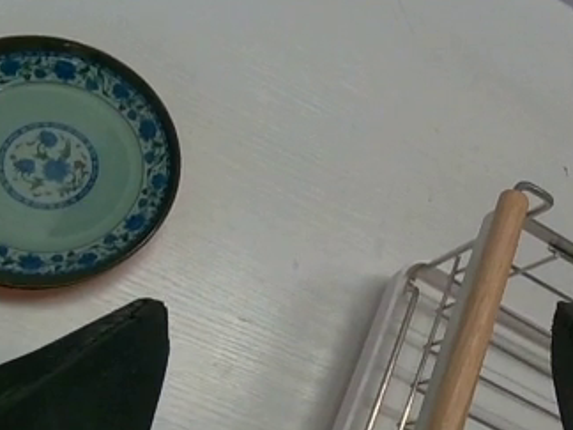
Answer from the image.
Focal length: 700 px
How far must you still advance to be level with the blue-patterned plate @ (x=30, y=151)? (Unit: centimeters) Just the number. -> 21.0
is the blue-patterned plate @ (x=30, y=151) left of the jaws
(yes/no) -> yes
